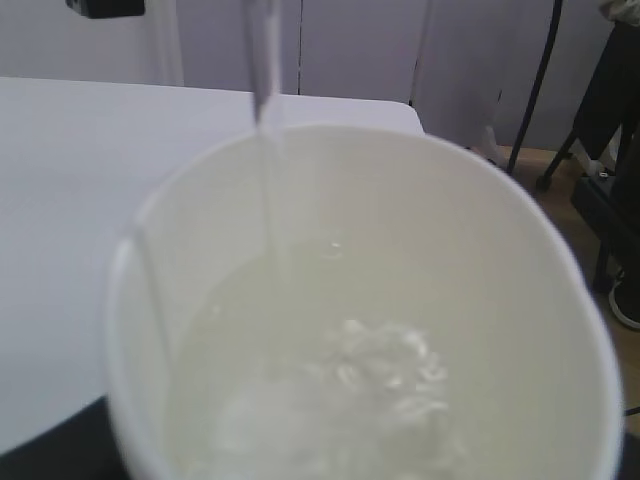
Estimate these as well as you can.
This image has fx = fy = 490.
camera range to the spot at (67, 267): 0.314 meters
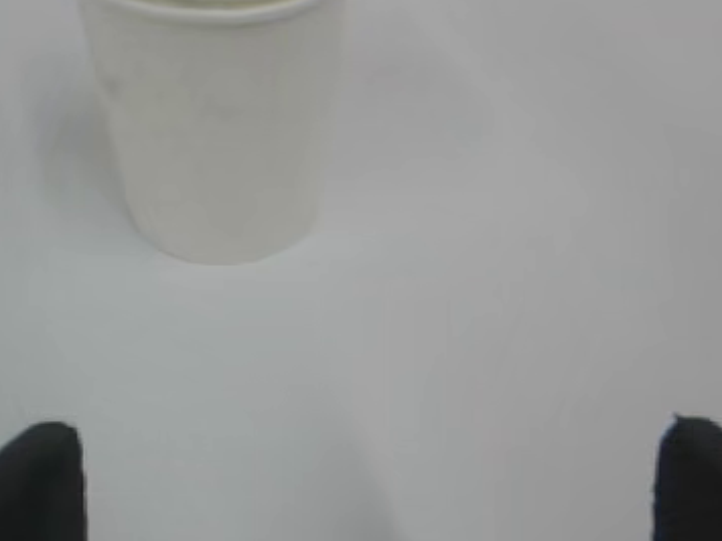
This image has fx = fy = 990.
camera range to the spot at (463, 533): 0.213 meters
